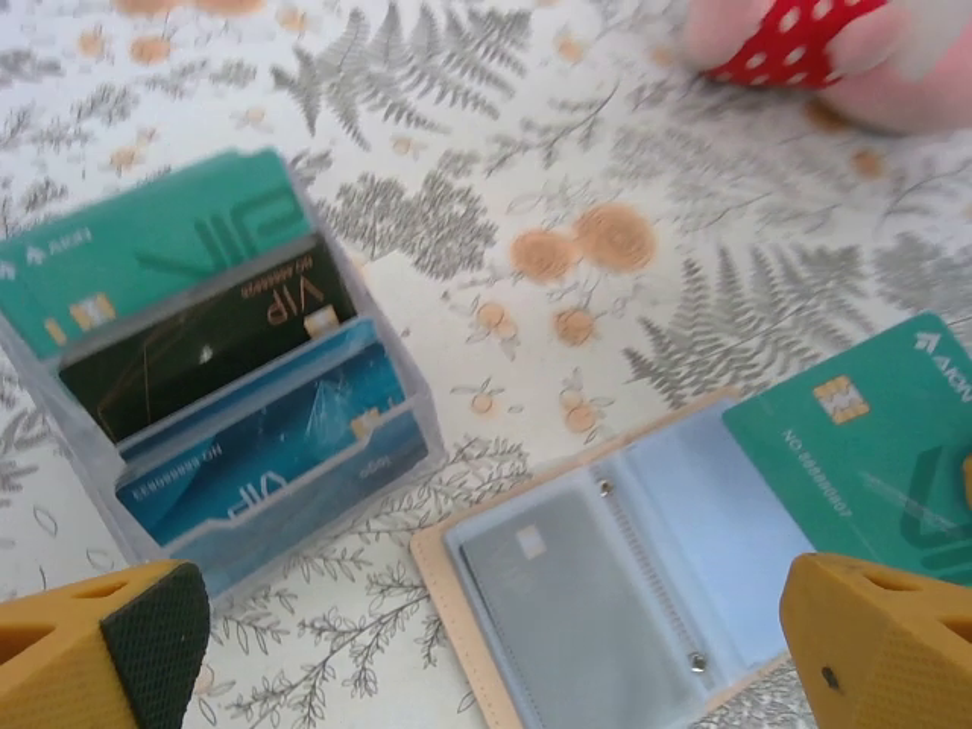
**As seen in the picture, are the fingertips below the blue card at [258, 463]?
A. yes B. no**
A. yes

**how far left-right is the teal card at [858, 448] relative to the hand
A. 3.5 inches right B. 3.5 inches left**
A. 3.5 inches right

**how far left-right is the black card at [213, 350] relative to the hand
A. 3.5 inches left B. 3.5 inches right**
A. 3.5 inches left

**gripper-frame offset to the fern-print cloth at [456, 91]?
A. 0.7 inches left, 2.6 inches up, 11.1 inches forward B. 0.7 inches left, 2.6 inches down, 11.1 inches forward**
A. 0.7 inches left, 2.6 inches up, 11.1 inches forward

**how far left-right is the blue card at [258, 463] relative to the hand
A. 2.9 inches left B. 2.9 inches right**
A. 2.9 inches left

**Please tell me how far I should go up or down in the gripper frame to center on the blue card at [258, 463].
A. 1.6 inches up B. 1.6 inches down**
B. 1.6 inches down

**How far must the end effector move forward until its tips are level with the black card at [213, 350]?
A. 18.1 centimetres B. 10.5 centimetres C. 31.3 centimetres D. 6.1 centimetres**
B. 10.5 centimetres

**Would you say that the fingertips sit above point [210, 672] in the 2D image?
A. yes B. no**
A. yes

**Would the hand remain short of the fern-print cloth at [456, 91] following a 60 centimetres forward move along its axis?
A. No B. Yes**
A. No

